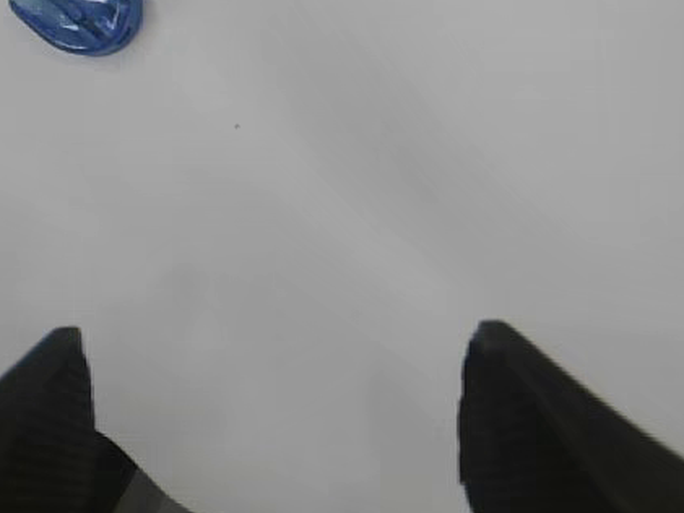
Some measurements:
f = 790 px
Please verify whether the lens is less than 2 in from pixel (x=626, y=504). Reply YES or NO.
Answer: NO
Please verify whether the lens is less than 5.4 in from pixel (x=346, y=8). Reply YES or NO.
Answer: NO
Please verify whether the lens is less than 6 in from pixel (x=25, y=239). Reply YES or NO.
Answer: NO
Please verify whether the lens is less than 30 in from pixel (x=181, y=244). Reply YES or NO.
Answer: YES
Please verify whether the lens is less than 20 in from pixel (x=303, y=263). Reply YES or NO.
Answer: YES
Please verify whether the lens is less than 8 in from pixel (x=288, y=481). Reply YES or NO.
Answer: NO
